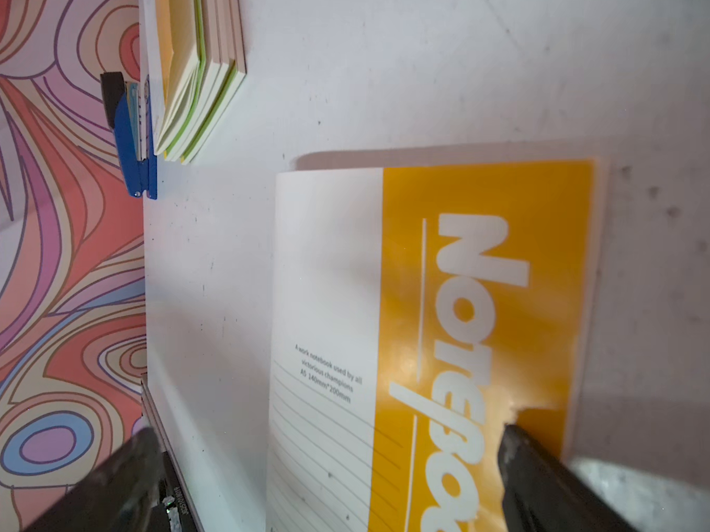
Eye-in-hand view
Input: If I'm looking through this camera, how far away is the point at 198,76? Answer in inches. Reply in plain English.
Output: The distance from the camera to the point at 198,76 is 8.7 in.
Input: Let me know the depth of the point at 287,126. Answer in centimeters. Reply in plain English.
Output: The camera is separated from the point at 287,126 by 18.8 cm.
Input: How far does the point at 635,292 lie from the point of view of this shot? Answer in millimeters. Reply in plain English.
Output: Relative to the camera, the point at 635,292 sits at a depth of 81 mm.
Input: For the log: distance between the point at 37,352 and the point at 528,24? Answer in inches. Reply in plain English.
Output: The segment joining the point at 37,352 and the point at 528,24 has a length of 29.2 in.
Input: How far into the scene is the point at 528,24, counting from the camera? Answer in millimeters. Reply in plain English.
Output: Along the camera's viewing axis, the point at 528,24 is 91 mm out.
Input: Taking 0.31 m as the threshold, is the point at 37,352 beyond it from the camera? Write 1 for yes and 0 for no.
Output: 1
